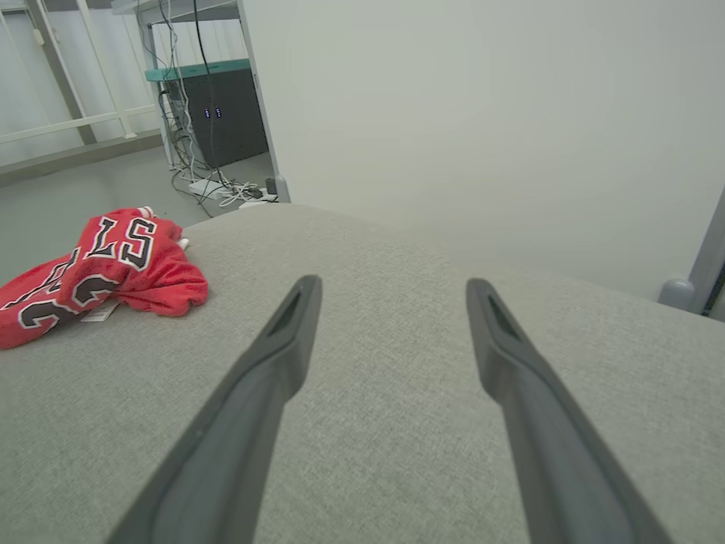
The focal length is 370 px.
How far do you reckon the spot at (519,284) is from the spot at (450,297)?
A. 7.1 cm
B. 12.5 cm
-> A
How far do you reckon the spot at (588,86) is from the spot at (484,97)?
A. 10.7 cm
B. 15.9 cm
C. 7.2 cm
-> B
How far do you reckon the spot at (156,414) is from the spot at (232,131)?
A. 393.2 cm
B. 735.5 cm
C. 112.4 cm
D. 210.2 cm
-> D
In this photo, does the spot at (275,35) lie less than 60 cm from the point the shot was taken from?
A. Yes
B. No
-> B
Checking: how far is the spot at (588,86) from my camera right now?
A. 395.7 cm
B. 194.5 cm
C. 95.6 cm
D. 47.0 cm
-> D
